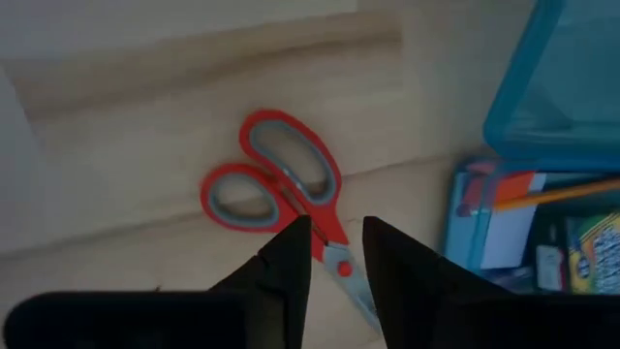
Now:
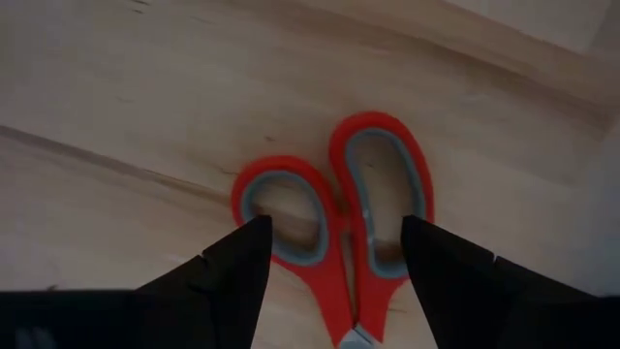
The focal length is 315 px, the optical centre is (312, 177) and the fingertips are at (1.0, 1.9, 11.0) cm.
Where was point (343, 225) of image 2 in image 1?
[279, 186]
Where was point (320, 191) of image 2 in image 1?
[253, 175]
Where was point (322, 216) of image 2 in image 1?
[263, 190]
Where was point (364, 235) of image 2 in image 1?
[294, 185]
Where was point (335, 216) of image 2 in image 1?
[270, 184]
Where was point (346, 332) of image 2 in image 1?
[322, 250]
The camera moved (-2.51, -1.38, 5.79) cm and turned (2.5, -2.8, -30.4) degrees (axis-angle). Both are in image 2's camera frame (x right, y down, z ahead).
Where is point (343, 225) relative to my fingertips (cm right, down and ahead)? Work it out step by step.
In image 1: (279, 186)
Lens distortion: small
With the camera's turn undone = (279, 186) rotated by (-2.5, 2.8, 30.4) degrees = (290, 185)
Disparity in x = 290 - 343 = -53 px
Pixels from centre = 290 - 312 = -22 px
Depth = (focal length * move right - pixels from centre * move ahead) / disparity = (315 * (-2.51) - (-22) * 5.79) / (-53) = (-790.65 - (-127.38)) / (-53) = -663.27 / (-53) = 12.5 cm
Right of the camera = (x - centre x) * depth / focal length = (343 - 312) * 12.5 / 315 = 1.2 cm
Down from the camera = (y - centre y) * depth / focal length = (225 - 177) * 12.5 / 315 = 1.9 cm
From the fingertips = (right, down, depth) - fingertips = (1.2, 1.9, 12.5) - (1.0, 1.9, 11.0) = (0.2, 0.0, 1.5) cm
Would closing now pinch that exact spot? maybe
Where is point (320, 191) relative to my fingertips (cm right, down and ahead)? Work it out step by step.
In image 1: (253, 175)
Lens distortion: small
With the camera's turn undone = (253, 175) rotated by (-2.5, 2.8, 30.4) degrees = (274, 163)
Disparity in x = 274 - 320 = -46 px
Pixels from centre = 274 - 312 = -38 px
Depth = (focal length * move right - pixels from centre * move ahead) / disparity = (315 * (-2.51) - (-38) * 5.79) / (-46) = (-790.65 - (-220.02)) / (-46) = -570.63 / (-46) = 12.4 cm
Right of the camera = (x - centre x) * depth / focal length = (320 - 312) * 12.4 / 315 = 0.3 cm
Down from the camera = (y - centre y) * depth / focal length = (191 - 177) * 12.4 / 315 = 0.6 cm
From the fingertips = (right, down, depth) - fingertips = (0.3, 0.6, 12.4) - (1.0, 1.9, 11.0) = (-0.7, -1.3, 1.4) cm
Would closing now pinch that exact spot? no
